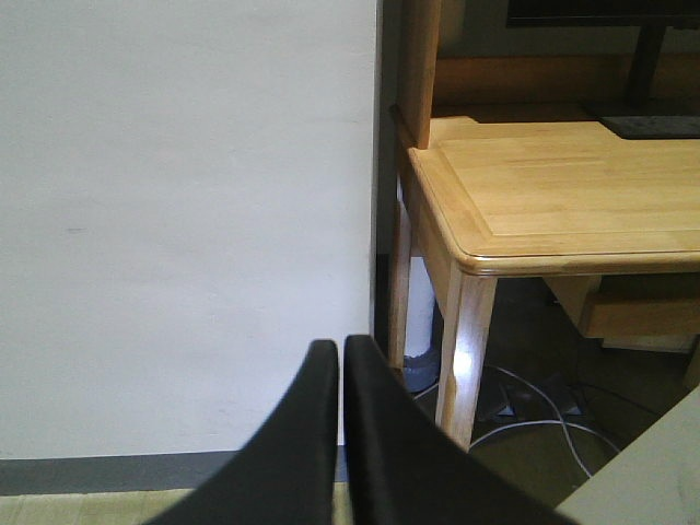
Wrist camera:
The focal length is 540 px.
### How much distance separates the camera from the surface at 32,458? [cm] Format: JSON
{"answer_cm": 107.4}

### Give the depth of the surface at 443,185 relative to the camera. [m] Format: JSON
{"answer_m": 0.687}

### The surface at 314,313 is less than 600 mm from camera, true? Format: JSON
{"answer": false}

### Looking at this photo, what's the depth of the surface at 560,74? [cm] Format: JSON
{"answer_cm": 97.0}

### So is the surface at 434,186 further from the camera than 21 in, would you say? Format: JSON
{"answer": true}

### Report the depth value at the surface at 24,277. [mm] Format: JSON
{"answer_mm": 864}

